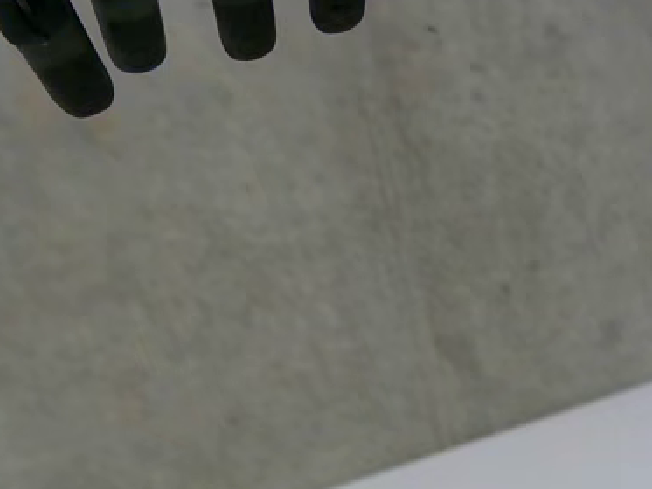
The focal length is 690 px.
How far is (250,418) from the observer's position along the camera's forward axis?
2.216 ft

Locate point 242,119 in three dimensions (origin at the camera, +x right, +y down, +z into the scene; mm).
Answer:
(-78, -116, 657)

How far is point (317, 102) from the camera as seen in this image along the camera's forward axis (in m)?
0.668

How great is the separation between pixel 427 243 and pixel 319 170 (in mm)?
133

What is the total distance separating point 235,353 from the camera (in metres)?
0.669

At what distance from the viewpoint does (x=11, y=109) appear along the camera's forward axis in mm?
621

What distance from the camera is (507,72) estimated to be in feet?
2.297

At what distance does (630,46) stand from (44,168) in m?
0.596

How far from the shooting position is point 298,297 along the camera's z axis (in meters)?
0.676

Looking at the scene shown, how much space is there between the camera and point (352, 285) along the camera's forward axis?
0.685m

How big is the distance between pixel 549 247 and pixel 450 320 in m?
0.134

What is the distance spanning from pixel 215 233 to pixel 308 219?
0.294 ft

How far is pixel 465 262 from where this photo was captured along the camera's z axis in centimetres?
70.5

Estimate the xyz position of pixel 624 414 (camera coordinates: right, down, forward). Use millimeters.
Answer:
(312, 178, 688)

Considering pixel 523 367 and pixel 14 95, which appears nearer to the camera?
pixel 14 95

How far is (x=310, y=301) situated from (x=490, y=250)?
195 millimetres

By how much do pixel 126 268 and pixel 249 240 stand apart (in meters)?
0.116

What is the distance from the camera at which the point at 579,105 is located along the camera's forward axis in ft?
2.349

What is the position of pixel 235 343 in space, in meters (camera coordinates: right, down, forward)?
(-0.088, 0.097, 0.669)
